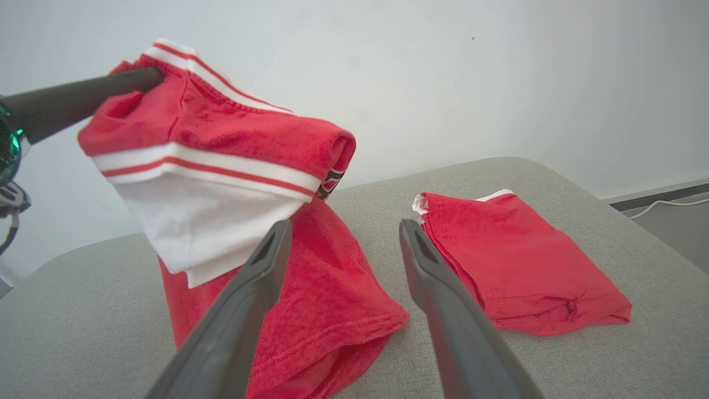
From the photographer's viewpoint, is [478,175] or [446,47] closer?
[478,175]

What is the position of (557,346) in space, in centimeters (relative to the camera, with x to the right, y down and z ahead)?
(17.4, 12.7, 22.4)

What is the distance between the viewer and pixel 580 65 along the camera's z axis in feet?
1.87

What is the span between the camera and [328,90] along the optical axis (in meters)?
0.57

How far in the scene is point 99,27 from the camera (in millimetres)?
492

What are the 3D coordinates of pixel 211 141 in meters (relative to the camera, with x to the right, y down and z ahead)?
(-0.079, -0.032, 0.150)

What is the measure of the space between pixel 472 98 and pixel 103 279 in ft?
2.52

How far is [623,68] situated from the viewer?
0.58 m

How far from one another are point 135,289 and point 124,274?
0.06 m

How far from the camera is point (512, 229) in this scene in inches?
11.88

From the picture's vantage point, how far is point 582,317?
22.5 cm

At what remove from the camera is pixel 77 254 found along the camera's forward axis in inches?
20.66

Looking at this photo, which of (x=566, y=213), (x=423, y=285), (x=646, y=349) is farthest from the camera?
(x=566, y=213)

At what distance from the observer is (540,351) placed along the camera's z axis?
22.3 cm

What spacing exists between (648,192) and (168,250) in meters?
1.16

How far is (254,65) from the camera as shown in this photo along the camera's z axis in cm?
54.2

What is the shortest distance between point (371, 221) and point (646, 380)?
30.7cm

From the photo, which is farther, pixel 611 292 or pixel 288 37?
pixel 288 37

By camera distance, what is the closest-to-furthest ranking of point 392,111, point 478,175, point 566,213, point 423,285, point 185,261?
point 423,285, point 185,261, point 566,213, point 478,175, point 392,111

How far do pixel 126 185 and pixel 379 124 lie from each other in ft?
1.73

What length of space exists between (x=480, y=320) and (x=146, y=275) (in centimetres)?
47.8

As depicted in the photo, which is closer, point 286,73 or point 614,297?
point 614,297

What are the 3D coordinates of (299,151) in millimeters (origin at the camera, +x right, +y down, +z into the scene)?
(-33, -29, 168)
